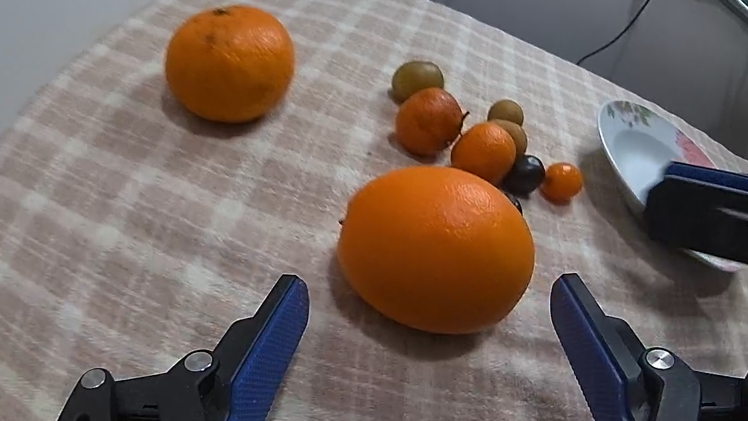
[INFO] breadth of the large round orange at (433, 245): 7 centimetres
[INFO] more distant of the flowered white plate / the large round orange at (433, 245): The flowered white plate
